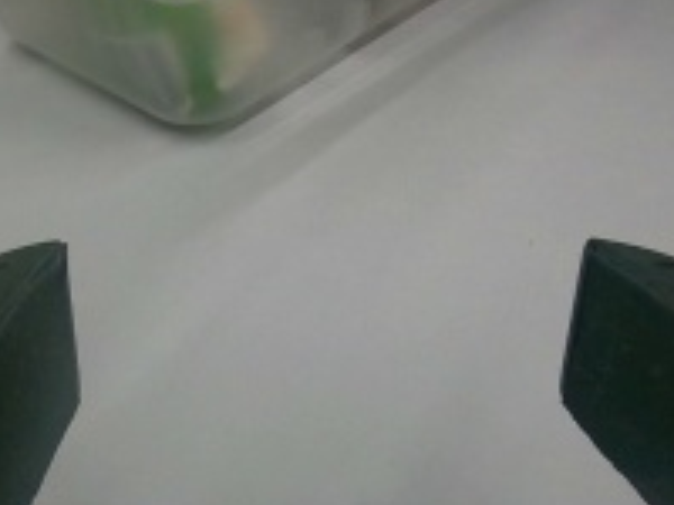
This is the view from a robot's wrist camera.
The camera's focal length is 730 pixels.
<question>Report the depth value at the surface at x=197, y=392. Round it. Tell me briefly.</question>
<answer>0.17m or so.</answer>
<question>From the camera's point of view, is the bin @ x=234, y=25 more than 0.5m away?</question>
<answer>no</answer>
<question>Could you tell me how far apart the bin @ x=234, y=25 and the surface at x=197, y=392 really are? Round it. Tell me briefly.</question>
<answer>Around 0.11m, point to point.</answer>
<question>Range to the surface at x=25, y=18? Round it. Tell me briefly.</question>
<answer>Approximately 0.26m.</answer>
